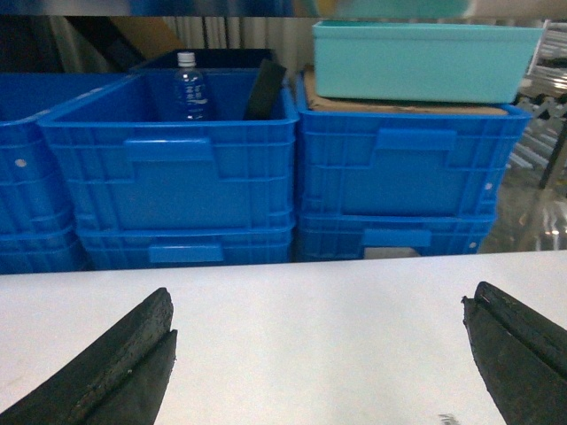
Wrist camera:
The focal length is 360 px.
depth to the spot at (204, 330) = 16.5 inches.
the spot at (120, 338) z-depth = 3.0 inches.
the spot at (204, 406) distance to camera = 13.3 inches.
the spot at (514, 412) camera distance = 3.3 inches.
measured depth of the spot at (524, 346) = 3.1 inches.
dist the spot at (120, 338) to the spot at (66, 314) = 17.4 inches.
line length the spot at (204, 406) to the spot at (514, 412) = 12.5 inches.
